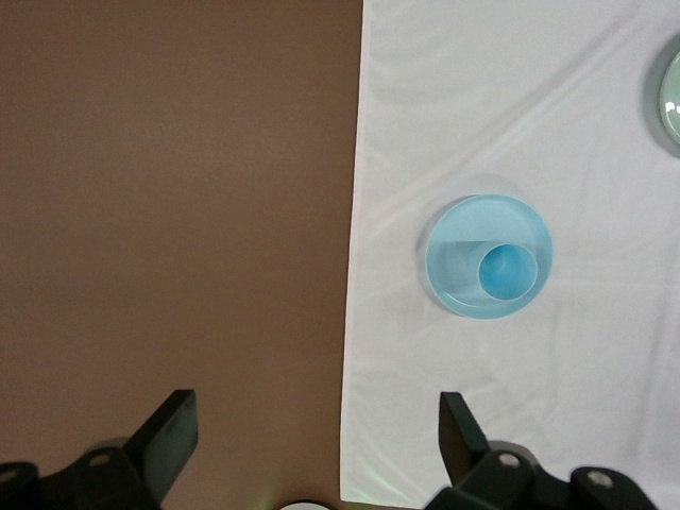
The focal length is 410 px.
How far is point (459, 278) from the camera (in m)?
0.611
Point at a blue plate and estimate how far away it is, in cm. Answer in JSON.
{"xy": [482, 218], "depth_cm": 59.7}
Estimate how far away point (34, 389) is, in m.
0.665
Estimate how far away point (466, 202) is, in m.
0.594
